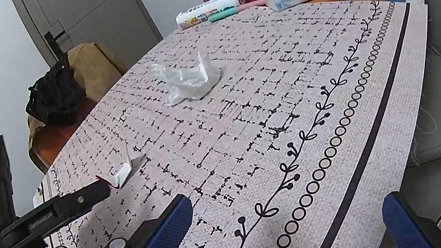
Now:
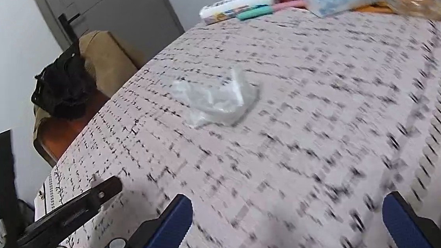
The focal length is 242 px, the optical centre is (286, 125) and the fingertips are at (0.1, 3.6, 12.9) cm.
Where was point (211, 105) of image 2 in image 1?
[182, 81]
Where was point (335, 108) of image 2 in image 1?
[279, 74]
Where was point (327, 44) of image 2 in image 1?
[280, 31]
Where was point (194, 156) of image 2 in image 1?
[171, 125]
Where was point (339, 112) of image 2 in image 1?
[283, 76]
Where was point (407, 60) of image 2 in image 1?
[345, 33]
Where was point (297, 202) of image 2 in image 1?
[247, 142]
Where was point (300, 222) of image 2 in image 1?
[247, 155]
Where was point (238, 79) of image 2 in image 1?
[204, 62]
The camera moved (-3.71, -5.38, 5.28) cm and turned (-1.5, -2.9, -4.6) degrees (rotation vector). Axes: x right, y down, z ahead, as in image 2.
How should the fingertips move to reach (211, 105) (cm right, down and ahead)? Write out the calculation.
Same point in image 1: (182, 81)
Lens distortion: too large to triangulate
Estimated depth: about 24.1 cm
Right of the camera: about -7.8 cm
Down from the camera: about -2.1 cm
Offset = (right, down, depth) - fingertips = (-7.8, -2.1, 24.1) - (0.1, 3.6, 12.9) = (-7.9, -5.7, 11.2) cm
Would closing now pinch that exact spot? no
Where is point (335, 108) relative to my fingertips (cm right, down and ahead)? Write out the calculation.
Same point in image 1: (279, 74)
Lens distortion: small
With the camera's turn undone = (279, 74) rotated by (1.5, 2.9, 4.6) degrees = (296, 67)
Disparity in y = 67 - 108 = -41 px
Pixels from centre = 67 - 125 = -58 px
Depth = (focal length * move down - pixels from centre * move ahead) / disparity = (242 * (-5.38) - (-58) * 5.28) / (-41) = (-1301.96 - (-306.24)) / (-41) = -995.72 / (-41) = 24.3 cm
Right of the camera = (x - centre x) * depth / focal length = (335 - 286) * 24.3 / 242 = 4.9 cm
Down from the camera = (y - centre y) * depth / focal length = (108 - 125) * 24.3 / 242 = -1.7 cm
Offset = (right, down, depth) - fingertips = (4.9, -1.7, 24.3) - (0.1, 3.6, 12.9) = (4.8, -5.3, 11.4) cm
Would closing now pinch that exact spot? no
